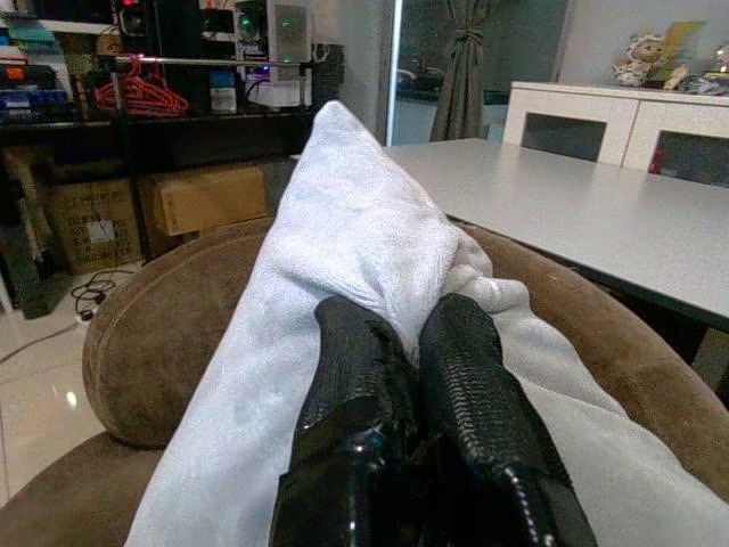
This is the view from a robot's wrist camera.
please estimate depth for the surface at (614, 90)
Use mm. 1067
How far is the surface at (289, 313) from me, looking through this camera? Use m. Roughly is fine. 0.11
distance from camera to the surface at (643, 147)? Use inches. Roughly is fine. 41
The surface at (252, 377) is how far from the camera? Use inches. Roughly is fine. 4
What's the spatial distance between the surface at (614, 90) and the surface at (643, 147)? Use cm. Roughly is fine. 15
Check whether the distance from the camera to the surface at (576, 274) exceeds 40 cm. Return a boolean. true
